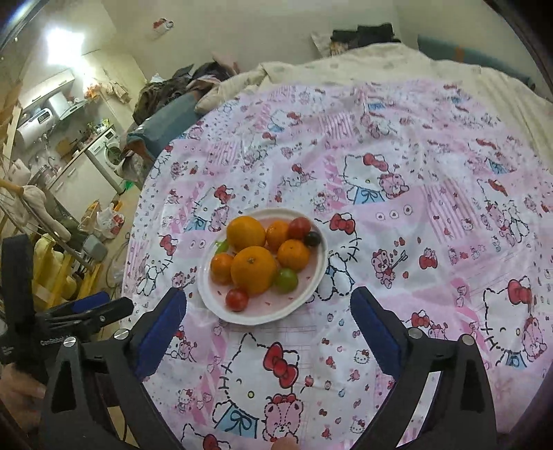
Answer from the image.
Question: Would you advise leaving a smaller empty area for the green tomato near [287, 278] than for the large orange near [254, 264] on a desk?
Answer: Yes

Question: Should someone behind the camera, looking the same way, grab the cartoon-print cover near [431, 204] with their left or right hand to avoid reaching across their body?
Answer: Right

